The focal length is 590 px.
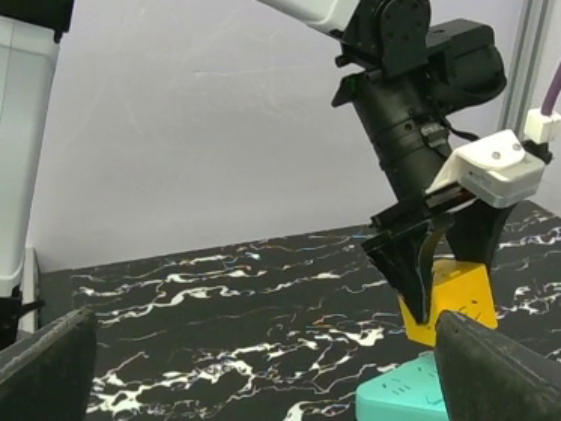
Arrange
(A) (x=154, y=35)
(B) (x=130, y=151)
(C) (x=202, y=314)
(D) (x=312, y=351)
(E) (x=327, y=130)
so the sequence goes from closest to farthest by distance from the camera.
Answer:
1. (D) (x=312, y=351)
2. (C) (x=202, y=314)
3. (A) (x=154, y=35)
4. (B) (x=130, y=151)
5. (E) (x=327, y=130)

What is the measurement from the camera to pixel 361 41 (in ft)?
1.45

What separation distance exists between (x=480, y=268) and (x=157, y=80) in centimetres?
45.2

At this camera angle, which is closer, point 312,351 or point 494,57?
point 494,57

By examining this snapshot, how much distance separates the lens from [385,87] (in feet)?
1.54

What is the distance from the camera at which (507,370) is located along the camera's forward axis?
0.340ft

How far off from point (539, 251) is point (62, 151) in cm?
63.4

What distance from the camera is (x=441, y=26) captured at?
19.75 inches

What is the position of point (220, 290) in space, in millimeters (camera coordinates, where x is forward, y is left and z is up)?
(688, 71, -95)

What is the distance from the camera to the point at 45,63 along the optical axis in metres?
0.36

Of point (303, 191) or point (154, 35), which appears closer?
point (154, 35)

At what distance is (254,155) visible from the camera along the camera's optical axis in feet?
2.70

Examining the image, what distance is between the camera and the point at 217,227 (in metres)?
0.85

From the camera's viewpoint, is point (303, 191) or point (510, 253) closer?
point (510, 253)

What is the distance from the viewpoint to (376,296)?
2.248ft

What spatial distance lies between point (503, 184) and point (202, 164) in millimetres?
489

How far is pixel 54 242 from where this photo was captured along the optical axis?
2.550ft

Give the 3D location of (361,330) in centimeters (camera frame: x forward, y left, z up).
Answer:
(62.6, -8.7, -12.8)

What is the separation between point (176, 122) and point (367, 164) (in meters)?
0.29

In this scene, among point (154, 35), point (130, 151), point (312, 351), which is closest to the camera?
point (312, 351)

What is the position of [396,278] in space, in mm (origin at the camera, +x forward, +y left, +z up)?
(497, -98, -58)

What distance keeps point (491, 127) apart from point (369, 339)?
1.571ft

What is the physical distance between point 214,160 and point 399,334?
0.35 meters
